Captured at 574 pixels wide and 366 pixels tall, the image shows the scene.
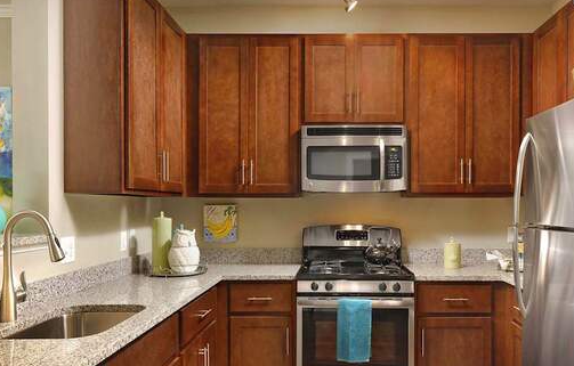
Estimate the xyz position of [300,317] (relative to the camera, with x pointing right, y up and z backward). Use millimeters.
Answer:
(79, -784, -3165)

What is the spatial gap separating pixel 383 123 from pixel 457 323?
1280 millimetres

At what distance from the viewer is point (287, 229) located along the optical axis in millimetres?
3811

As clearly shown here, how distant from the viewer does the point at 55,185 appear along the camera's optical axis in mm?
2282

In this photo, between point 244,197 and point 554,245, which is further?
point 244,197

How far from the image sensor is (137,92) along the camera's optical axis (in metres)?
2.48

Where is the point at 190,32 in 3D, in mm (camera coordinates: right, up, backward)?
(-679, 1053, -3810)

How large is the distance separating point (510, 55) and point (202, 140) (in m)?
2.01

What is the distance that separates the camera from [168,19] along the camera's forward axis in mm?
3040

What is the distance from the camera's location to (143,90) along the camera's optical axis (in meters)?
2.57

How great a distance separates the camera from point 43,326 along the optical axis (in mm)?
1899

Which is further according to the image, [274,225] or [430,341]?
[274,225]

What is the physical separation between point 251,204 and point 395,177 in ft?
3.37

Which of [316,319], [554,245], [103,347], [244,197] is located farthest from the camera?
[244,197]

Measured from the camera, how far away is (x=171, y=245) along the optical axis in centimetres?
310

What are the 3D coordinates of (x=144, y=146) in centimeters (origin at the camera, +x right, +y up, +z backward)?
(-68, 17, -258)

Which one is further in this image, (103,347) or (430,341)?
(430,341)

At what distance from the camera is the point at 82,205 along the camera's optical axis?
255 centimetres

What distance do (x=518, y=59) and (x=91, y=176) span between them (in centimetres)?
267

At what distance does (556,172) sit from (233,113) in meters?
1.97

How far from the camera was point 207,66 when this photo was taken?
11.4 ft

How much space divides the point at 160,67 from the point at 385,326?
6.28ft

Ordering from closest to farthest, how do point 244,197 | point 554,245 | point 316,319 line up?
1. point 554,245
2. point 316,319
3. point 244,197
